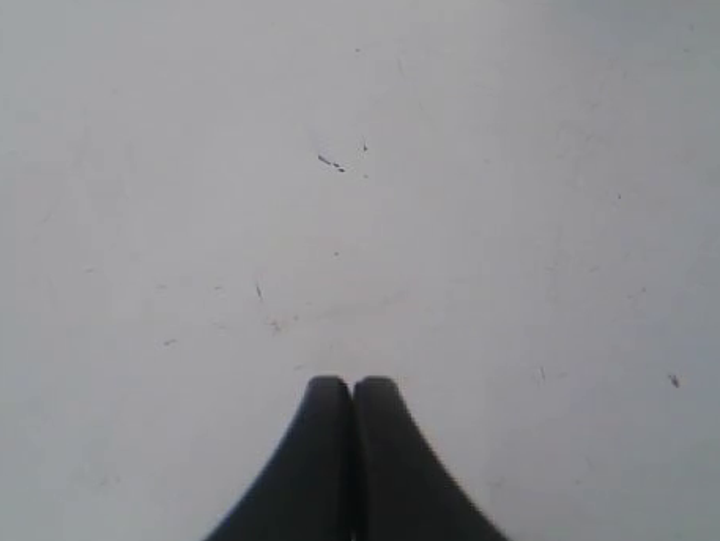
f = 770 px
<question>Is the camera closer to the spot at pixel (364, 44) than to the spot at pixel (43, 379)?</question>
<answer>No.</answer>
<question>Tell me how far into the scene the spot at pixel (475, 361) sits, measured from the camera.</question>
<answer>Approximately 27.2 centimeters.</answer>
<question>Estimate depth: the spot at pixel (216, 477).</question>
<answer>Approximately 24.1 centimeters.</answer>
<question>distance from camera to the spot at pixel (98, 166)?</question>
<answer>Approximately 33.8 centimeters.</answer>
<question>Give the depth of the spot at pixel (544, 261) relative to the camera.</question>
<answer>Approximately 30.4 centimeters.</answer>
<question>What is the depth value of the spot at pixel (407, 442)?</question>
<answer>Approximately 9.6 centimeters.</answer>
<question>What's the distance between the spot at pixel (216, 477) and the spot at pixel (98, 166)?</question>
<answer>Approximately 16.3 centimeters.</answer>
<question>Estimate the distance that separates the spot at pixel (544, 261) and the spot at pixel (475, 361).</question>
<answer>Approximately 5.8 centimeters.</answer>
